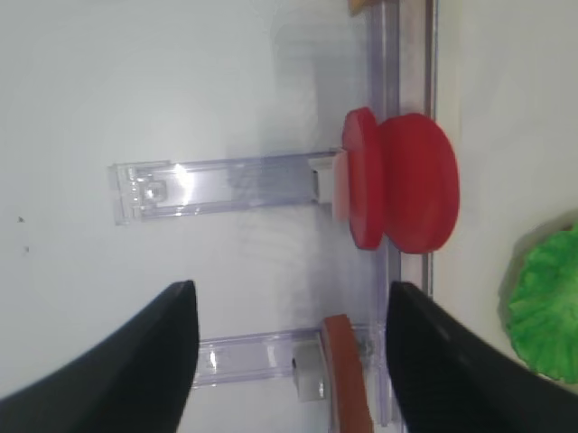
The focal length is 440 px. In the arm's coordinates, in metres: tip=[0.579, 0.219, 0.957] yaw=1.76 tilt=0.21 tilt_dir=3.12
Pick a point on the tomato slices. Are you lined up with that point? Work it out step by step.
Tomato slices: pixel (402, 190)
Spot straight below the gripper: (277, 193)
Error right in the image ~ 0.064 m
Error up in the image ~ 0.011 m
Image right, in the arm's axes = (cos(yaw), sin(yaw)) = (cos(1.76), sin(1.76)) = (-0.188, 0.982)
Image up, in the arm's axes = (-sin(yaw), cos(yaw)) = (-0.982, -0.188)
Move = error right * image right + error up * image up = 0.064 * (-0.188, 0.982) + 0.011 * (-0.982, -0.188) = (-0.023, 0.061) m
New position = tip + move = (0.579, 0.219) + (-0.023, 0.061) = (0.556, 0.280) m
Distance to move = sqrt((-0.023)**2 + 0.061**2) = 0.065 m
Lined up (within 0.02 m)? 0.065 >= 0.02, so no
